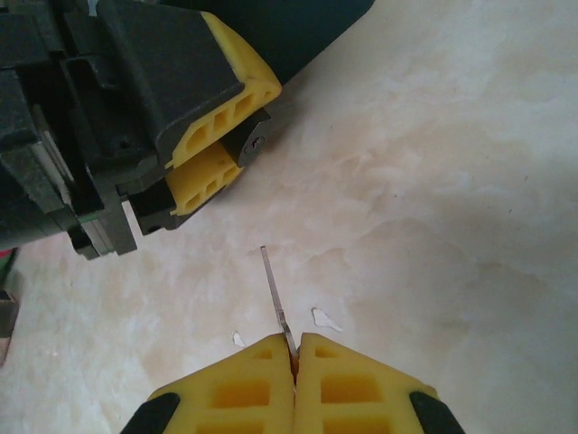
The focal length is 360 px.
From where the picture was taken, the key near (275, 289) is about 17 cm away.
Along the camera's viewing axis, the small dark padlock near (256, 143) is 16 cm out.
From the viewpoint of this photo, the spot at pixel (439, 141) is 13 cm away.
In the depth comparison of the spot at pixel (309, 96) and the spot at pixel (541, 233), the closer one is the spot at pixel (541, 233).
The spot at pixel (324, 51) sits 18 cm from the camera.
When the spot at pixel (379, 392) and the spot at pixel (136, 346) are compared by distance to the camera, the closer is the spot at pixel (379, 392).
The estimated depth of the spot at pixel (247, 250) from the camera is 19 cm.
